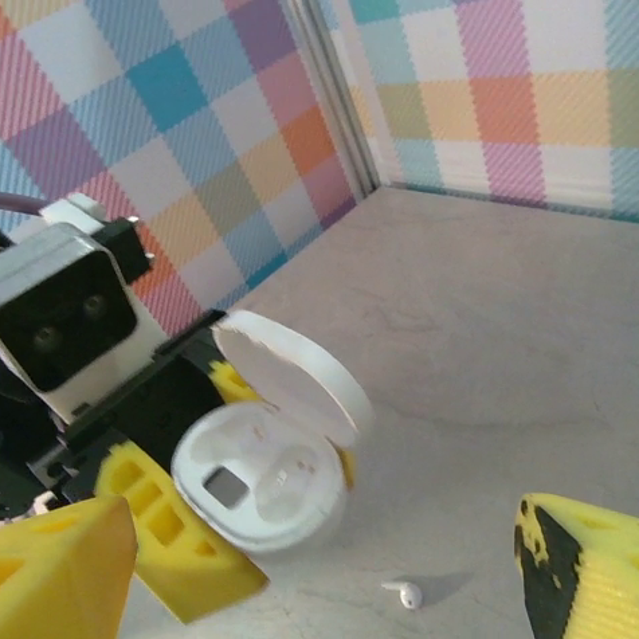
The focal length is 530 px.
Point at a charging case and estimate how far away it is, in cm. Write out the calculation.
Pixel: (257, 466)
Opposite edges: (236, 547), (305, 338)
Size in the image = √((305 - 236)² + (547 - 338)²) = 220 px
Physical size ≈ 5.9 cm
Depth = focal length × physical size / size in the image = 530 × 5.9 / 220 = 14.2 cm
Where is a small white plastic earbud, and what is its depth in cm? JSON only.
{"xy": [408, 591], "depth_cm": 38.5}
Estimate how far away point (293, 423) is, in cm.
16.4
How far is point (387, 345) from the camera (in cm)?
60.7
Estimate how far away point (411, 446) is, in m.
0.492
